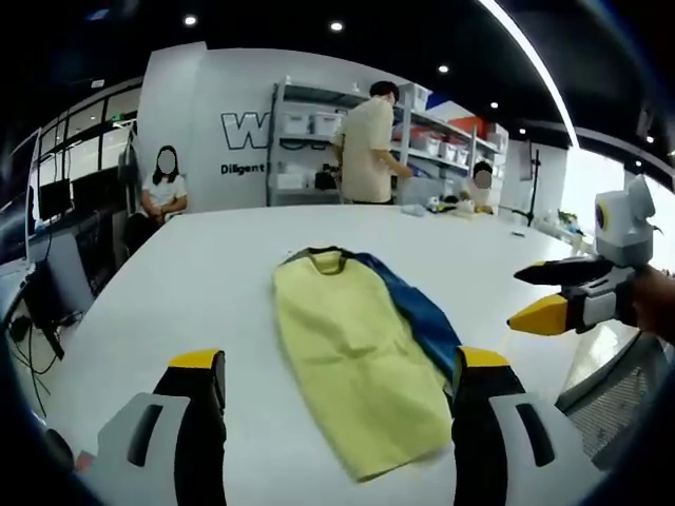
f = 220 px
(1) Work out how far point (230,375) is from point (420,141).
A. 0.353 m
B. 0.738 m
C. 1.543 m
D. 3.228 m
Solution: D
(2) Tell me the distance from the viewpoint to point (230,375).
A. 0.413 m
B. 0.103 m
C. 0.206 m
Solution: C
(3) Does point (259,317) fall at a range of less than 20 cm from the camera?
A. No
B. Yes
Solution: A
